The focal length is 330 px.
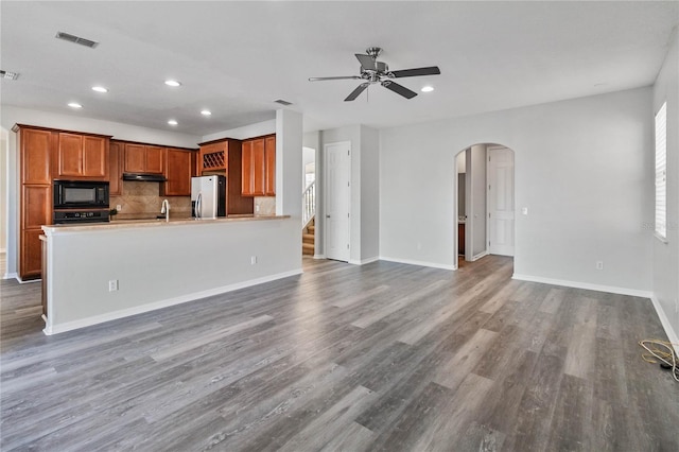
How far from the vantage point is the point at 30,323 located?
11.9ft

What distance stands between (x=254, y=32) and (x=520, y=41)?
246 cm

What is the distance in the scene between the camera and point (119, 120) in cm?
629

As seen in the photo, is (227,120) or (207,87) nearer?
(207,87)

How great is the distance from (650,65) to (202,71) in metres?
5.02

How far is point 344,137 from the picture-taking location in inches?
275

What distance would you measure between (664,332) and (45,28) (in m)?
6.40

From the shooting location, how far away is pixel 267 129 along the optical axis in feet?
21.0

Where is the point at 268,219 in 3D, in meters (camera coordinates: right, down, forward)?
(-1.13, -0.11, 5.32)

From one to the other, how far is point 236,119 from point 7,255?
4431 mm

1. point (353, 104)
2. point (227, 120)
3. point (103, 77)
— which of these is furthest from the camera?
point (227, 120)

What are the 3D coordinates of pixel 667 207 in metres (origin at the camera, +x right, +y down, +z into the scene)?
(3.31, -0.19, 3.36)

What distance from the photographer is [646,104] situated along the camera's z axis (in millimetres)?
4395

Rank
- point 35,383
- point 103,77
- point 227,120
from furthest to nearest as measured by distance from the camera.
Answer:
point 227,120
point 103,77
point 35,383

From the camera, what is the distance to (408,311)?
398 cm

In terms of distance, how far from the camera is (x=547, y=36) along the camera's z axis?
3029 mm

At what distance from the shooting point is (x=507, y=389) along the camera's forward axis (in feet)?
7.68

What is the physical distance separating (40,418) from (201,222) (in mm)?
2715

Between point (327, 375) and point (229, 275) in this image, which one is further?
point (229, 275)

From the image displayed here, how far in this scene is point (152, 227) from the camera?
4031 mm

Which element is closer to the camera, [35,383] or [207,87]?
[35,383]

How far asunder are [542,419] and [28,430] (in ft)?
9.94

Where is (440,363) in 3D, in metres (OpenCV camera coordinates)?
(0.83, 1.12, 2.72)
